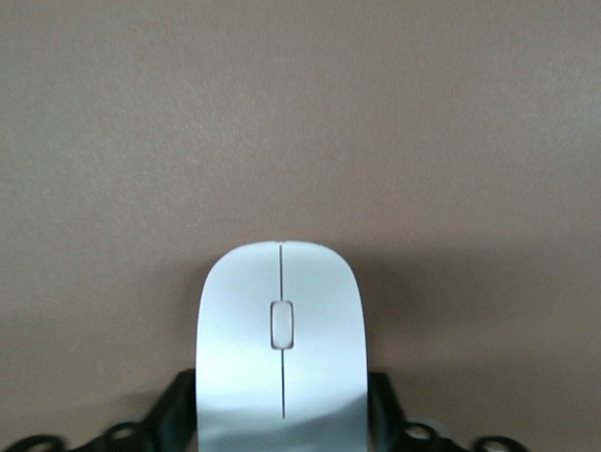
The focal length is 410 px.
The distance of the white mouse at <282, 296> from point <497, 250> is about 86 millimetres.
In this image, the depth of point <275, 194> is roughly 150 millimetres.
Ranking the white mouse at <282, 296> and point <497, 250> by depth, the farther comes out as point <497, 250>.
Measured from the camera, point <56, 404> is 150 millimetres away.
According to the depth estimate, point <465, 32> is 150 millimetres from the camera.
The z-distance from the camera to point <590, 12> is 152 millimetres.
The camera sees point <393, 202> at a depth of 152 millimetres.
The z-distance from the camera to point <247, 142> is 148 millimetres.
